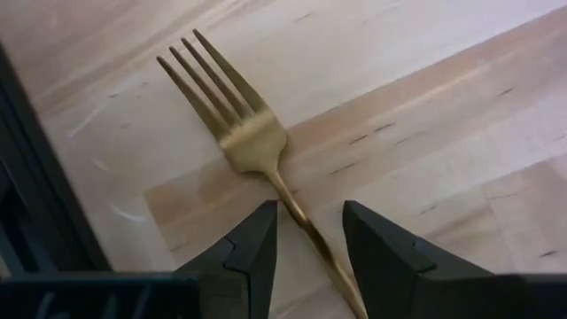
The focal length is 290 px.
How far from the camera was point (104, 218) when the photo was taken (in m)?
0.122

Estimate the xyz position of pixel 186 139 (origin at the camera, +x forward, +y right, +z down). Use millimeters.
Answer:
(110, -38, -9)

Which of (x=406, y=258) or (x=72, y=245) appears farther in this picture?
(x=72, y=245)

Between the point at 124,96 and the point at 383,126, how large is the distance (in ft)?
0.320

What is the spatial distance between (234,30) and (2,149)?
0.316 ft

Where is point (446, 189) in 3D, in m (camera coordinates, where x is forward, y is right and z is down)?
(0.101, 0.057, 0.009)

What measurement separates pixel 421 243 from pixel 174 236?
0.315 ft

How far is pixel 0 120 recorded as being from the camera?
0.107 m

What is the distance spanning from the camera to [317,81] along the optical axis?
0.330 feet

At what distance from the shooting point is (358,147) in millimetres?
102

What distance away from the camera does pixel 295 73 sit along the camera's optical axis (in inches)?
3.98

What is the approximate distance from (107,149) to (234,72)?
6.1 cm

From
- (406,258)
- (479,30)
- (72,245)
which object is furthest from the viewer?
(72,245)

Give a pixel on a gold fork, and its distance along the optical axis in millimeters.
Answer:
(232, 115), 105 millimeters

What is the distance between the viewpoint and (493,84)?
9.4 centimetres

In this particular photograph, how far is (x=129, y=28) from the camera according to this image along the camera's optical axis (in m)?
0.106

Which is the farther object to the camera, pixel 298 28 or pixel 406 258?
pixel 298 28

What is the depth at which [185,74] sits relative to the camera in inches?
4.17
